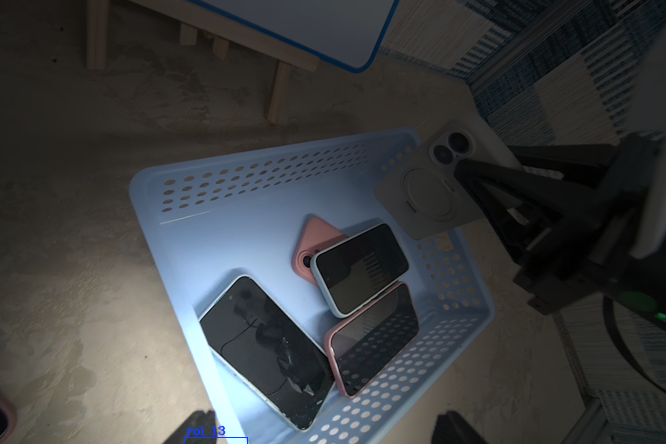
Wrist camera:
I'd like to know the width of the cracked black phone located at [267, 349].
Approximately 6.8 centimetres.
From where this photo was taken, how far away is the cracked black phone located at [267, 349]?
Approximately 28.6 centimetres.
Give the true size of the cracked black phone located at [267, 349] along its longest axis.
Approximately 14.2 centimetres.
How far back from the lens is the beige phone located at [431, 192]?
Approximately 26.3 centimetres.
